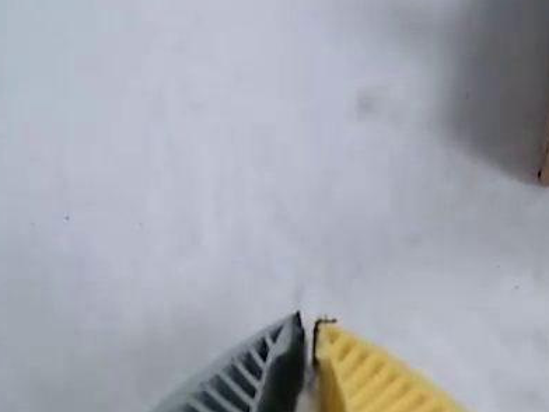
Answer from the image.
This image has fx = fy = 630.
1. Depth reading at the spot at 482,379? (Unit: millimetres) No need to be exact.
roughly 168mm
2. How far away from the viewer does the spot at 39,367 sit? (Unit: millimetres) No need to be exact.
roughly 202mm
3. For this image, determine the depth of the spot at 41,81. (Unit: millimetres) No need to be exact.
roughly 268mm
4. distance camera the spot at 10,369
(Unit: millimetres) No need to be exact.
roughly 204mm
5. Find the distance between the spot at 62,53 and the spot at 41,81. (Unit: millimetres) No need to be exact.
roughly 16mm
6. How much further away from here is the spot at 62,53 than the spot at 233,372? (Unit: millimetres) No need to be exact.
roughly 156mm
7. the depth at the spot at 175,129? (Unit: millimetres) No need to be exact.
roughly 239mm
